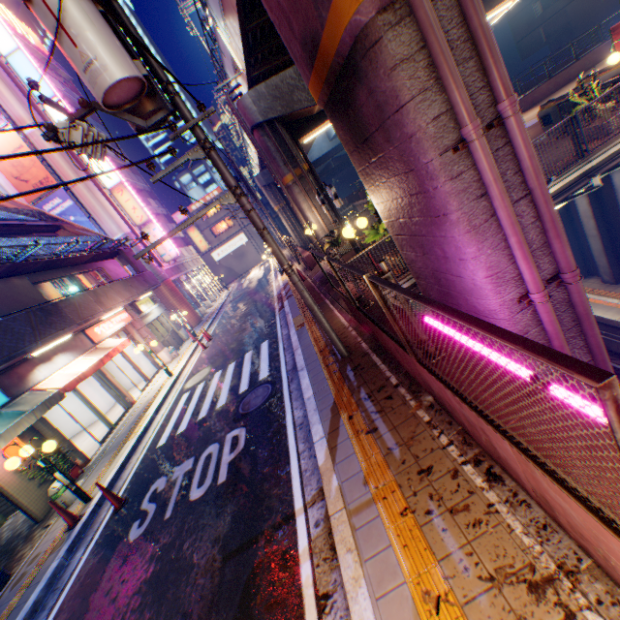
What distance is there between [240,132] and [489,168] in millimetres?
30987

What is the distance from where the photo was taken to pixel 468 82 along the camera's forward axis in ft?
13.3

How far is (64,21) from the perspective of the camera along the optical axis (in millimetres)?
4262

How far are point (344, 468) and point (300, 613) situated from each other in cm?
156

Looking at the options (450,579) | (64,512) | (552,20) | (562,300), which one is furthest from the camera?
(552,20)

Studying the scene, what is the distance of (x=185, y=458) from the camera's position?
25.3 ft

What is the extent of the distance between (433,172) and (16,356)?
1207 cm

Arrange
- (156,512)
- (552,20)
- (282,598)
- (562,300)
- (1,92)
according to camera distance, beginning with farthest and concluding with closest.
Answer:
(552,20), (1,92), (156,512), (562,300), (282,598)

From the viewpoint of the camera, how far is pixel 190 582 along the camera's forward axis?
14.6 feet

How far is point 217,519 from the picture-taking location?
5219 millimetres

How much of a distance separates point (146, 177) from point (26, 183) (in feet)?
183

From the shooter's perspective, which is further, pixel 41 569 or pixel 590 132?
pixel 590 132

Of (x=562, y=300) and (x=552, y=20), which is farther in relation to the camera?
(x=552, y=20)

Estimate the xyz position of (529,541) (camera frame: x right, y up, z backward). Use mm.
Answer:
(1822, -1919, -2574)

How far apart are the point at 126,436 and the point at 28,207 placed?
17.5m

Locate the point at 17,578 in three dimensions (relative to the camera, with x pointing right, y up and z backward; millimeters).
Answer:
(-6511, -5992, -6910)

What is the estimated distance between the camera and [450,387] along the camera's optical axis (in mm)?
2920

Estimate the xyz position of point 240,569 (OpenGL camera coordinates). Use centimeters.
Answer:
(-93, -347, -416)

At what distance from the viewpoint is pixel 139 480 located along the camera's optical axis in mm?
8148

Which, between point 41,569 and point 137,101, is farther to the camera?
point 41,569

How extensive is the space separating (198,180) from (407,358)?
78975mm

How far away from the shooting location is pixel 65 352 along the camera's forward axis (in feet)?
40.6

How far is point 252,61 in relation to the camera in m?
13.8
